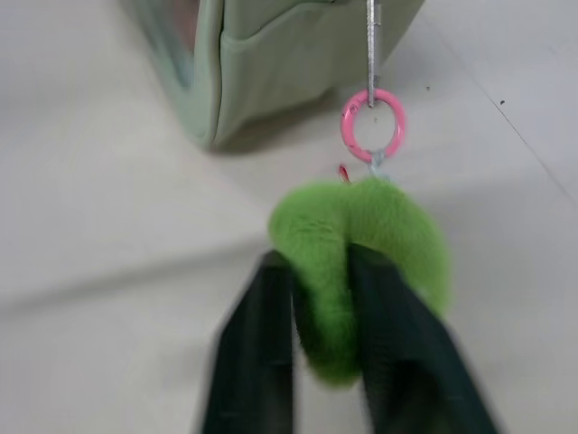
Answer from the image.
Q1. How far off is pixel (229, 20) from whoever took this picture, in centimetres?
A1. 10.5

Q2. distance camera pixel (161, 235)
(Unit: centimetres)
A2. 15.1

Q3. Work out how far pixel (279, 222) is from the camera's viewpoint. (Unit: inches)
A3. 3.8

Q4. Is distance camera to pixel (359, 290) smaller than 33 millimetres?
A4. No.

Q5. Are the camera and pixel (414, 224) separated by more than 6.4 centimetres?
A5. Yes.

